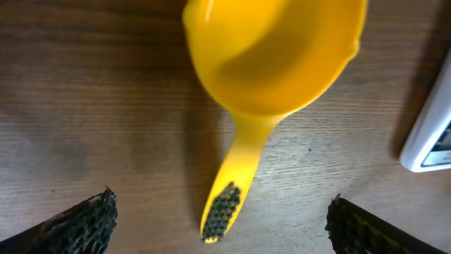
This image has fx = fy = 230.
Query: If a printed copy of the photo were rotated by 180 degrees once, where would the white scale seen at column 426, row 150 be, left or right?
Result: left
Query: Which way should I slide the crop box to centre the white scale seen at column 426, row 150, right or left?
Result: right
